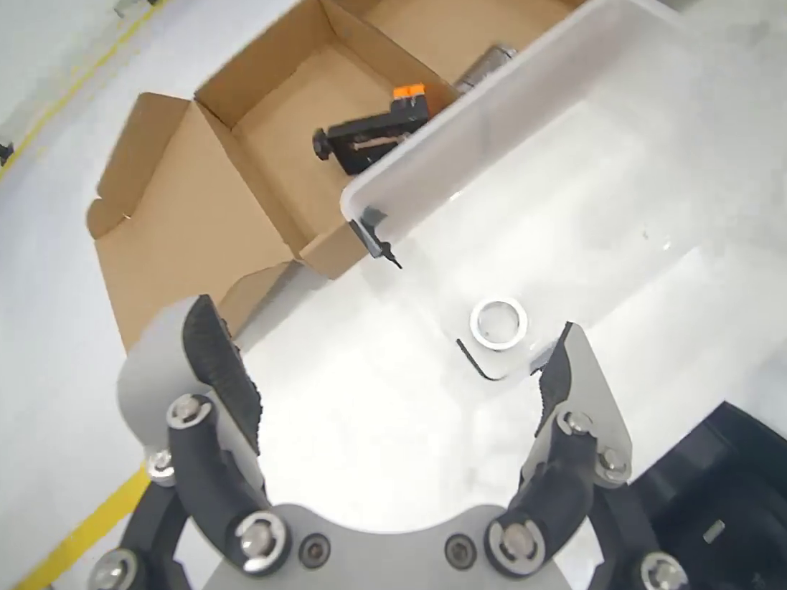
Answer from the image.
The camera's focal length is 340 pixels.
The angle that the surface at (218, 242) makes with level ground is 17°.
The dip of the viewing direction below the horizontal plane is 67°.
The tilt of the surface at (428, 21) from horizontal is 1°.
